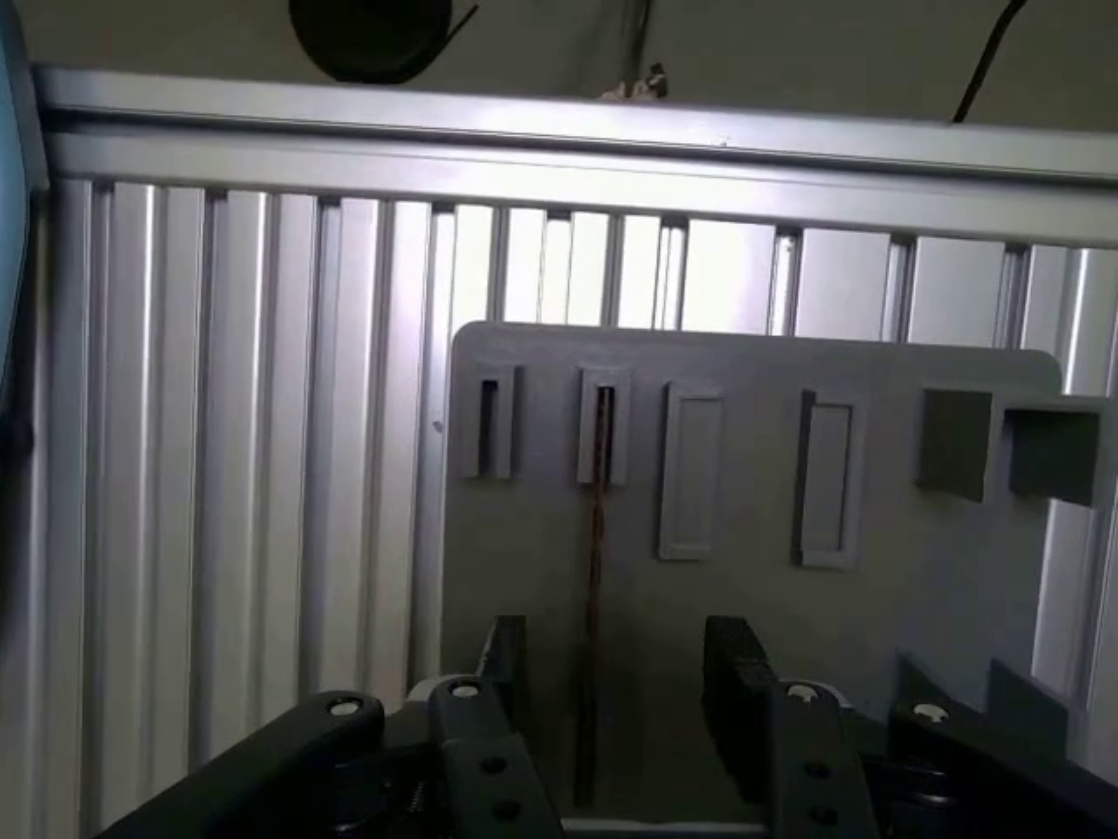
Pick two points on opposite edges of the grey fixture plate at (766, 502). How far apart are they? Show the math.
Real span ~ 20.7 cm
Edge pixels: (444, 565), (1037, 593)
Span in pixels = sqrt((1037 - 444)**2 + (593 - 565)**2) = 594 px
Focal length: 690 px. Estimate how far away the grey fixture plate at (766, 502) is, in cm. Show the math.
Depth = focal length * real span / span in pixels = 690 * 20.7 / 594 = 24.0 cm
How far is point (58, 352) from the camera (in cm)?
24.1
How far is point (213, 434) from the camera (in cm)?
24.4
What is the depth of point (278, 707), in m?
0.25
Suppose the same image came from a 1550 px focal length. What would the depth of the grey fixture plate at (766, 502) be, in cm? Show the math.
Depth = focal length * real span / span in pixels = 1550 * 20.7 / 594 = 54.0 cm
